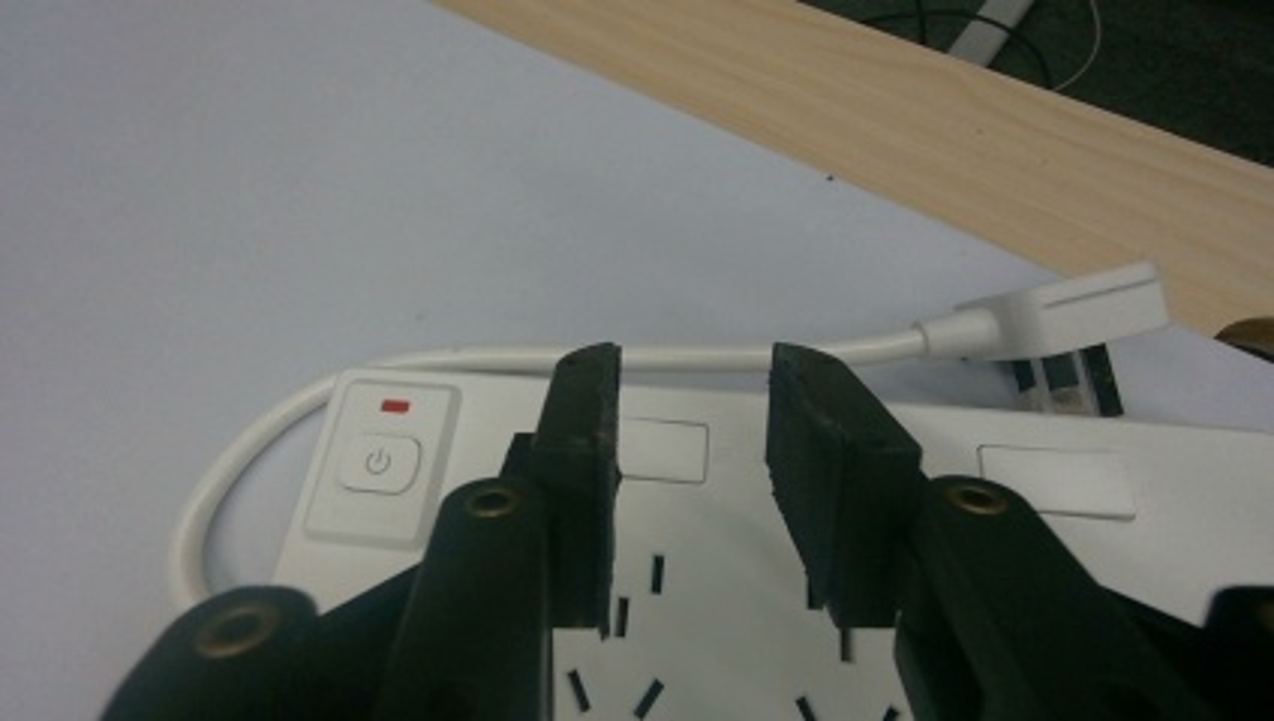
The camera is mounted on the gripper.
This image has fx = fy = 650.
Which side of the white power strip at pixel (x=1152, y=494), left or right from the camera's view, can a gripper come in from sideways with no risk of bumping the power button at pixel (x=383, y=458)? right
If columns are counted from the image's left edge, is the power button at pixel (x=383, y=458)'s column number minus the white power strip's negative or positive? negative
